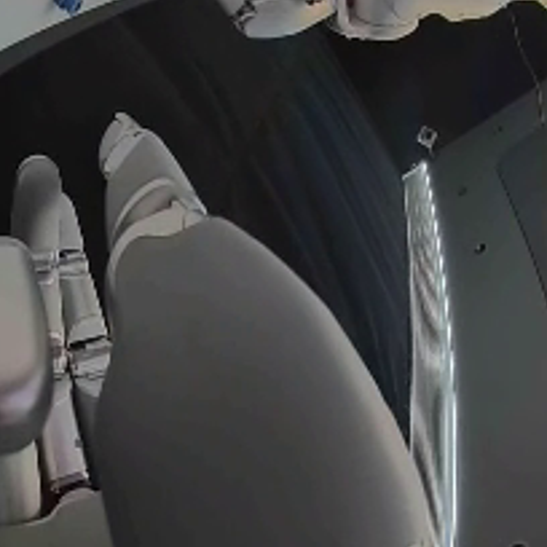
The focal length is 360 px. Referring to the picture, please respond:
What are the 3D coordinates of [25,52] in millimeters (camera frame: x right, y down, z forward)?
(-222, -173, 259)

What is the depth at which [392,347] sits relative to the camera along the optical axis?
2.104m

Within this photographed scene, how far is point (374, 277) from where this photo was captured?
2046 mm

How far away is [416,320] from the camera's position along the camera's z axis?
8.328ft

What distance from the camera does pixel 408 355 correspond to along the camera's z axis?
237.9 centimetres

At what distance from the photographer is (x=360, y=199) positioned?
2142mm

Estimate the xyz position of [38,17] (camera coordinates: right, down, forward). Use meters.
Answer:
(-0.193, -0.187, 0.240)

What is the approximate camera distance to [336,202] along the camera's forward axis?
5.913 feet

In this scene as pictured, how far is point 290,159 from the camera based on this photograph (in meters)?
1.477

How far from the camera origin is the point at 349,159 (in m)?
2.177

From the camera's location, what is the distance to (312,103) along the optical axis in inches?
74.08
